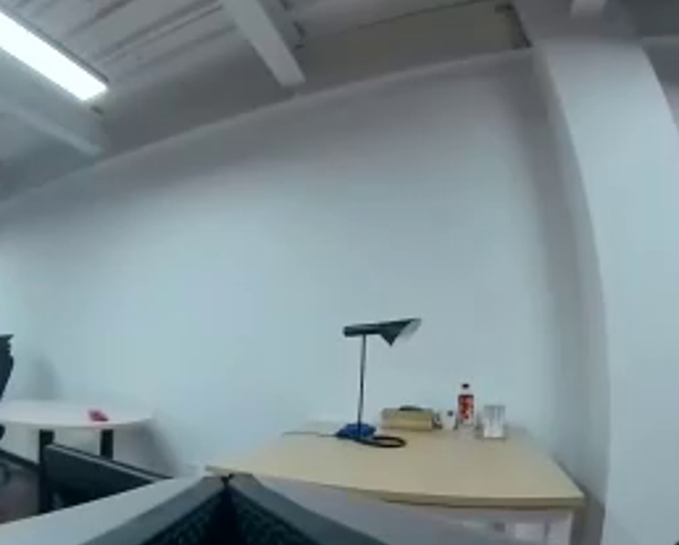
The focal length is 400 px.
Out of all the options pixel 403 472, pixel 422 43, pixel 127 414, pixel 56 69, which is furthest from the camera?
pixel 422 43

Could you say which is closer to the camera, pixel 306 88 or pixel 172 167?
pixel 306 88

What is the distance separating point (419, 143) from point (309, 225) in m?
0.76

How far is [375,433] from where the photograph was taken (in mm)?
1650

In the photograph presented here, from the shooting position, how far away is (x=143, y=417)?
6.107 ft

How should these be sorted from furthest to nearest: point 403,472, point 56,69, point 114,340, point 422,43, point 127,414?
point 114,340, point 422,43, point 127,414, point 56,69, point 403,472

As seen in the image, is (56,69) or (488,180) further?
(488,180)

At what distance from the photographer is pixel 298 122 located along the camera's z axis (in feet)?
7.85

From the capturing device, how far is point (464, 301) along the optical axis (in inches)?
78.43

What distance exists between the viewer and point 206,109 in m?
2.50

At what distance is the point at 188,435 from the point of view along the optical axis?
2.22 meters

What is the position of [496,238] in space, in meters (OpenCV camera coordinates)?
(0.780, -0.168, 2.005)

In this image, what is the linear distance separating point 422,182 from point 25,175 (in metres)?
3.61

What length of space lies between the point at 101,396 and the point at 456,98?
9.939 feet

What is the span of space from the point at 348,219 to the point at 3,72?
246.5 cm

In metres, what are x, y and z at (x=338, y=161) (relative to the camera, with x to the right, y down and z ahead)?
(0.005, -0.636, 2.282)

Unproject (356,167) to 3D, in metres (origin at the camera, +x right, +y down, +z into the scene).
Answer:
(0.107, -0.593, 2.252)

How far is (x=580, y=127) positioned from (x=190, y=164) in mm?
2291

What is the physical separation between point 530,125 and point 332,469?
6.320 feet

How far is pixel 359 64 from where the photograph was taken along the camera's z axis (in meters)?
2.26

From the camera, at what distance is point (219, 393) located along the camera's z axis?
222.1cm

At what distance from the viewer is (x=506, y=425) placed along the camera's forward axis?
1834 mm

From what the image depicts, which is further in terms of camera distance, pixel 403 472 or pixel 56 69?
pixel 56 69
